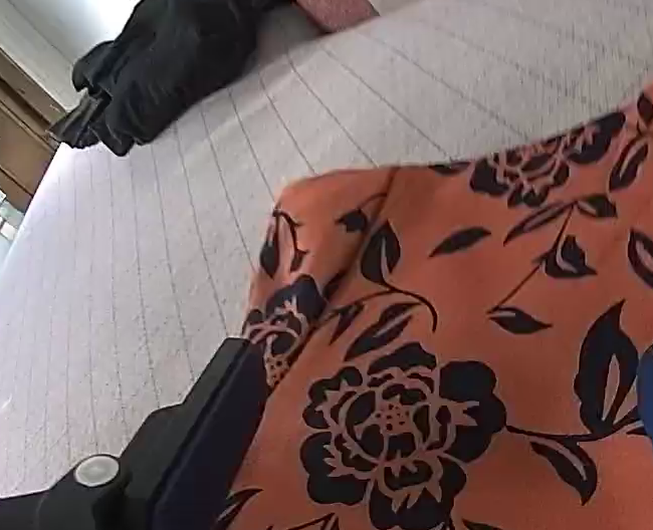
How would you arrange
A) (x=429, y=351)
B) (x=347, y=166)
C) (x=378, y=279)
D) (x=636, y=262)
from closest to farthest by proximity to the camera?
(x=636, y=262) → (x=429, y=351) → (x=378, y=279) → (x=347, y=166)

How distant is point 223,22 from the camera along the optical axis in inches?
22.47

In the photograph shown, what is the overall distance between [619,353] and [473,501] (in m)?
0.06

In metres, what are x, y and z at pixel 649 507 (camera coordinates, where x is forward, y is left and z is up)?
(0.124, -0.072, -0.061)

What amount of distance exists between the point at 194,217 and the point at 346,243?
18.4 centimetres

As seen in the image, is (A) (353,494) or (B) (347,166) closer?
(A) (353,494)

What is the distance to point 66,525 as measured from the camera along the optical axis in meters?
0.07

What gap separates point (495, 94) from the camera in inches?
11.43

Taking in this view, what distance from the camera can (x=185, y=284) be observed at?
374mm

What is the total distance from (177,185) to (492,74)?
261 mm

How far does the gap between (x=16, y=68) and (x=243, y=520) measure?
3.641ft

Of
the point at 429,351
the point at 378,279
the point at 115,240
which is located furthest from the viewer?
the point at 115,240

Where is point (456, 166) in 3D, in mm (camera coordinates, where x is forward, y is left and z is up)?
(267, -57, 44)

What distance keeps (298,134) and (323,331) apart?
182 mm

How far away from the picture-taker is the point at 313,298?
258 millimetres

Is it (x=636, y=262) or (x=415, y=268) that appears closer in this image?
(x=636, y=262)

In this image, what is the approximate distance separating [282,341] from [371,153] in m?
0.13

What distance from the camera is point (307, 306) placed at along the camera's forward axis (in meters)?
0.26

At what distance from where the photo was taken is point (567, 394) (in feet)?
0.53

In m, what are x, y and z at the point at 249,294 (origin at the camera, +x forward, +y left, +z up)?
(0.327, 0.041, -0.016)

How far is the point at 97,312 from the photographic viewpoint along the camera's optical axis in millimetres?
434

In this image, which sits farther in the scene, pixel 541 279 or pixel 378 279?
pixel 378 279

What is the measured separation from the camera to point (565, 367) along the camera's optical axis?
0.17 m
